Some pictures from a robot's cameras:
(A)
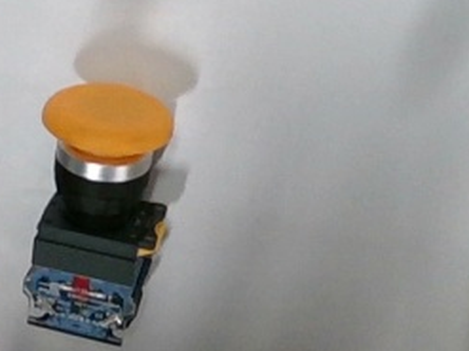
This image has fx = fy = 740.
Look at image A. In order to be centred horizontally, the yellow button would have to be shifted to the right.
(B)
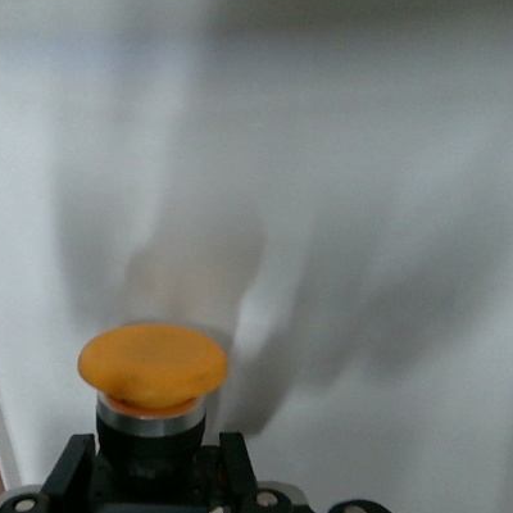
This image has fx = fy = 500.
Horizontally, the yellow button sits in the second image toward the left.
